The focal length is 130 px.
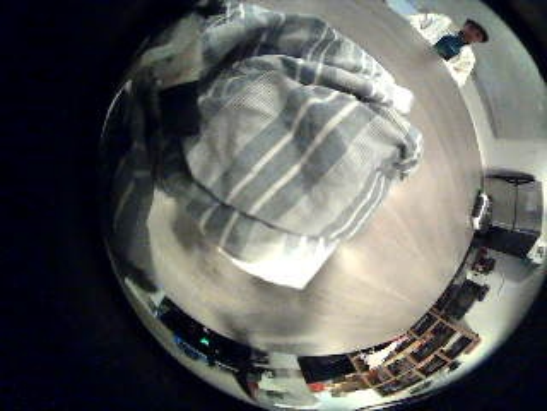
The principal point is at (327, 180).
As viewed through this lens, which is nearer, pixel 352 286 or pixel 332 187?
pixel 332 187

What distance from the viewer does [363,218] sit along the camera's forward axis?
8.0cm

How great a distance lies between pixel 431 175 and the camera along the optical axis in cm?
22.0

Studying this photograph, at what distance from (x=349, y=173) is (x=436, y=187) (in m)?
0.287

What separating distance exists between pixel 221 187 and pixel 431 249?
15.98 inches

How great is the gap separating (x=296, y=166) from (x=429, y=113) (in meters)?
0.322

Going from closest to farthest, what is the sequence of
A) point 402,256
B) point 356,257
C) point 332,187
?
point 332,187
point 356,257
point 402,256

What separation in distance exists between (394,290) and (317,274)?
0.207m

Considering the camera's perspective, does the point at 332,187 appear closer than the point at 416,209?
Yes

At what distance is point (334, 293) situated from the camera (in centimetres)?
16.4

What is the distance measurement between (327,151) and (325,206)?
2.6 centimetres

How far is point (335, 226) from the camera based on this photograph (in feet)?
0.228

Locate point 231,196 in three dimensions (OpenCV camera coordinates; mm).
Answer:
(-50, 8, 56)

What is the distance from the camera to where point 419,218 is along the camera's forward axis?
0.212 m

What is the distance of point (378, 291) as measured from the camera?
0.195m

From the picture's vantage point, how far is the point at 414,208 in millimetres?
205

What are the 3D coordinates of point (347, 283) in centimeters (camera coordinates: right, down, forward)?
(3.1, 16.4, 17.0)

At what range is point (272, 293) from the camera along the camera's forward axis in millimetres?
136

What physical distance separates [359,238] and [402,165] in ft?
0.435

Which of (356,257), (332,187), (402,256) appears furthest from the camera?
(402,256)

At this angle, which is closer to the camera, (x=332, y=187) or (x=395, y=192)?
(x=332, y=187)

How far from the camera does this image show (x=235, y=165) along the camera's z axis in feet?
0.179

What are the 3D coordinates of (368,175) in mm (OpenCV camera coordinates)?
(20, -3, 63)
